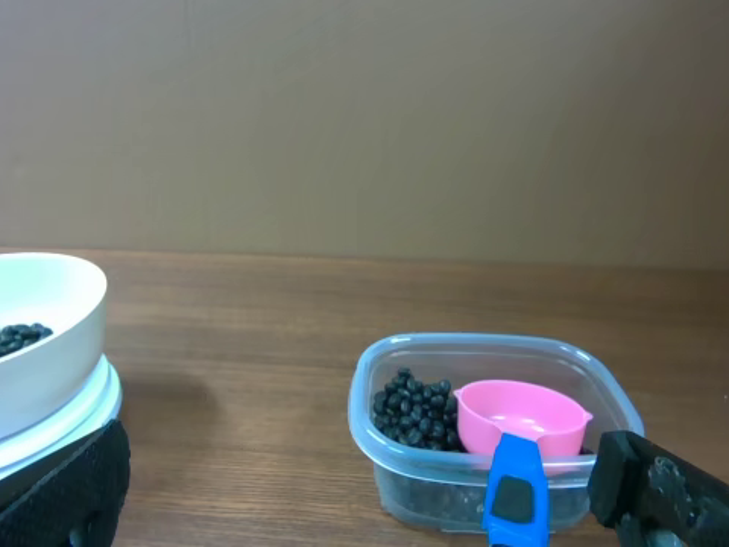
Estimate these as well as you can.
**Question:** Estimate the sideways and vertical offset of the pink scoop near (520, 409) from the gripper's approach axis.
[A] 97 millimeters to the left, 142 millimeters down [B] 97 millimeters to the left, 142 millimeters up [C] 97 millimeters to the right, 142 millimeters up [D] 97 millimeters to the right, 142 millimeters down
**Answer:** D

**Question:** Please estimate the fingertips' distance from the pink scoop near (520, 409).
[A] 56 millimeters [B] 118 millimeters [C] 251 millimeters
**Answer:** C

